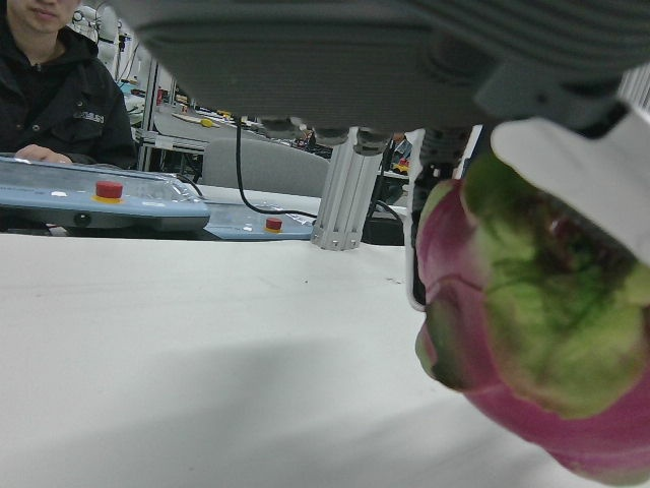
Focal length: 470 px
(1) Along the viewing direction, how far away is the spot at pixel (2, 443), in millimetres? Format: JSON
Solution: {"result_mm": 207}
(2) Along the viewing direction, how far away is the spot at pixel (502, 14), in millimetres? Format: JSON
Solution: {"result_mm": 68}
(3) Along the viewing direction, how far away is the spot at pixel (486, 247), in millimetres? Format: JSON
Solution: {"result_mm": 128}
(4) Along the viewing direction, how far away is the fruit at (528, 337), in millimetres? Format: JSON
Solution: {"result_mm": 117}
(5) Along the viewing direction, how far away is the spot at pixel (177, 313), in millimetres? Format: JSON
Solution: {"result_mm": 360}
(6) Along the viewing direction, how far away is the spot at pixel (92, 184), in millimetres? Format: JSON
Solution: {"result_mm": 597}
